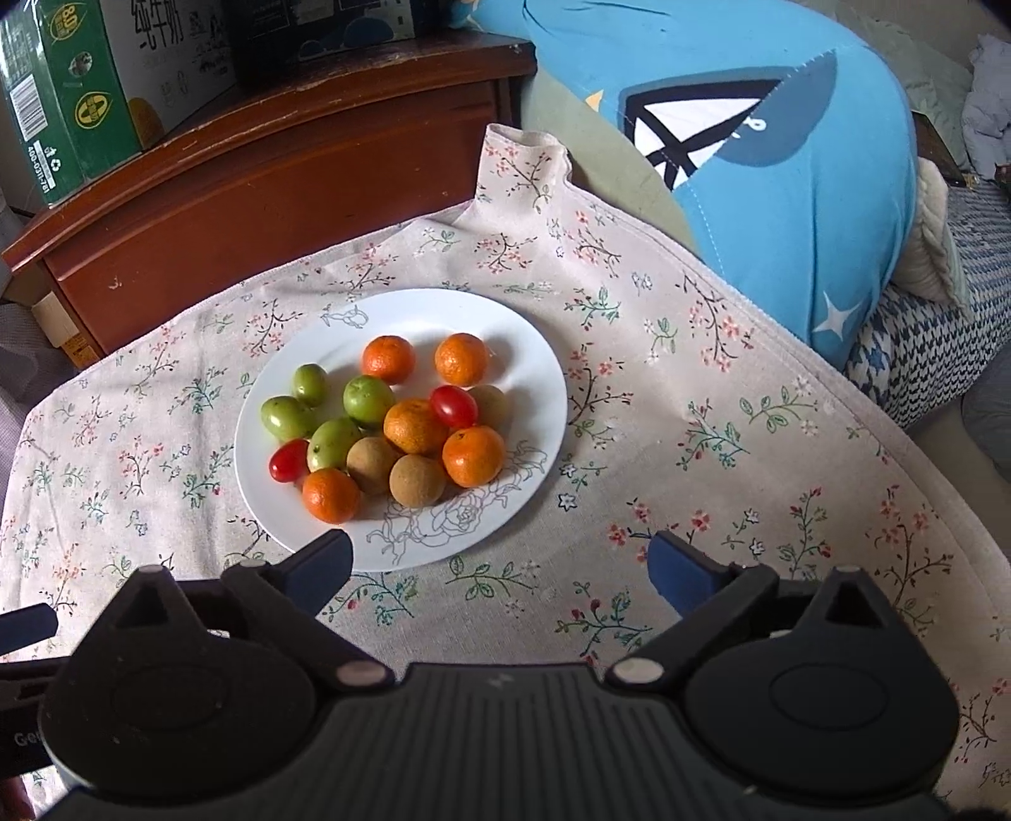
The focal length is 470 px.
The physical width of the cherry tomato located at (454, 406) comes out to 2.4 cm.
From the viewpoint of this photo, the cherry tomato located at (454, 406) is 23.7 cm away.
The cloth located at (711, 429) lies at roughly 25.6 cm from the camera.
